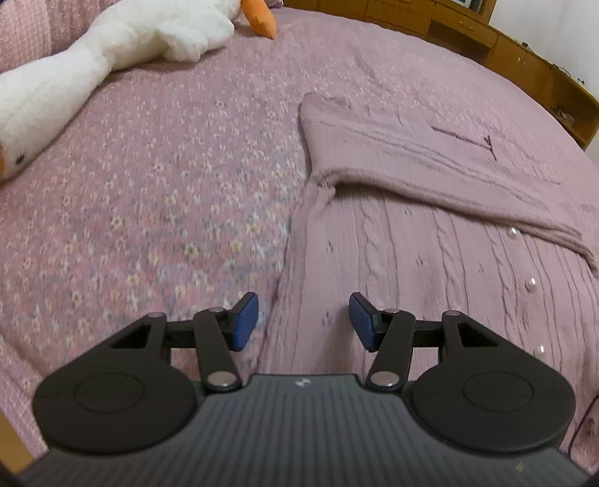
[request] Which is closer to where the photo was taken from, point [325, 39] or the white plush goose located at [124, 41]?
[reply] The white plush goose located at [124, 41]
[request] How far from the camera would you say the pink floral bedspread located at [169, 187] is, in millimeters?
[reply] 207 millimeters
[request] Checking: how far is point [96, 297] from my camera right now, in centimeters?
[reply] 13.5 centimeters
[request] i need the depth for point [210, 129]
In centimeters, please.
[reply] 27.3 centimeters
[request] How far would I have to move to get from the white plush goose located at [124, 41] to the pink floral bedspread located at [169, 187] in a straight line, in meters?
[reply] 0.362 meters
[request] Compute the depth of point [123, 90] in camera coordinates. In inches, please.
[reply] 12.7 inches
